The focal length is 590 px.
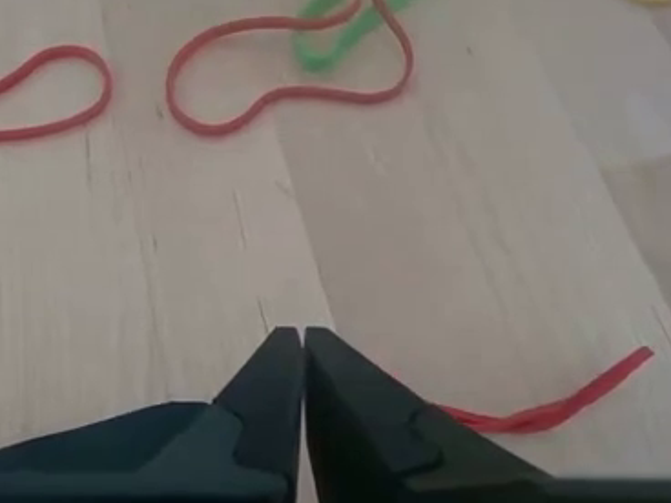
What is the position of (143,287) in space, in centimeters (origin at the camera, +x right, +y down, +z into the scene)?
(-5.3, 1.0, 15.8)

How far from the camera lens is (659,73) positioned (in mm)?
220

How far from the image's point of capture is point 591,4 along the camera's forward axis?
0.756ft

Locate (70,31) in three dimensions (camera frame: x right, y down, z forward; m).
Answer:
(-0.090, -0.075, 0.191)

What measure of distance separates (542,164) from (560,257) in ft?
0.10

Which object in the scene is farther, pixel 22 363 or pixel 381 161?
pixel 381 161

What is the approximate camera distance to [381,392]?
80 mm

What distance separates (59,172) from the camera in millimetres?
169

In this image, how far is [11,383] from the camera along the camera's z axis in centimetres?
14.1

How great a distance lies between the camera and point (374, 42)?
0.21 m

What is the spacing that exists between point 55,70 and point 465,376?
0.16 m

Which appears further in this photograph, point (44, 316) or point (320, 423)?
point (44, 316)

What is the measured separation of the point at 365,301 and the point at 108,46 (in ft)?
0.40

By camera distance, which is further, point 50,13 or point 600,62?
point 600,62

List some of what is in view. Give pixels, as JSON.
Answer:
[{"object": "red strand", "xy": [555, 409]}]

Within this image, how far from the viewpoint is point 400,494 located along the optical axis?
0.06 m

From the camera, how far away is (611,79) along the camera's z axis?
21.6 centimetres

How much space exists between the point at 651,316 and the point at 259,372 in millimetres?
137
